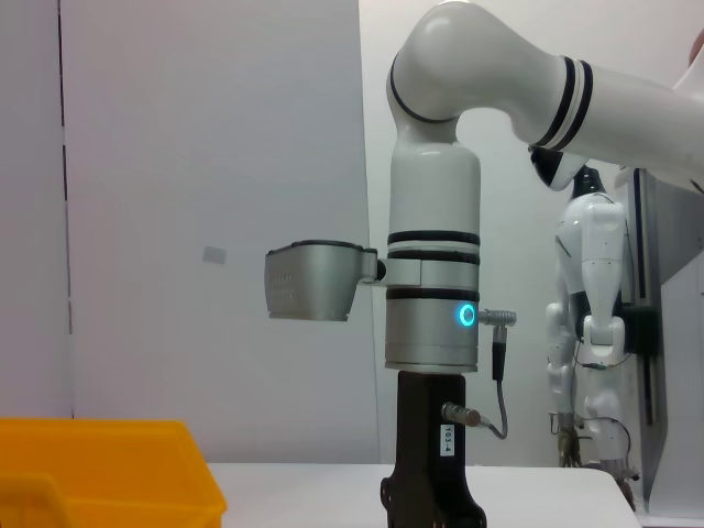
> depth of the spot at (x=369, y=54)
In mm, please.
2688 mm
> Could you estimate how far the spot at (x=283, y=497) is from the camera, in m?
0.691 m
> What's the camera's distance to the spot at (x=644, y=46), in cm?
251.0 cm
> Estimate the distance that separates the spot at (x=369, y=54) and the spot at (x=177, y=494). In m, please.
2.428 m
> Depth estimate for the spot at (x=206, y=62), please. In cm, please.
87.4 cm
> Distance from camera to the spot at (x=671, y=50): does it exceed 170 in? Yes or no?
no
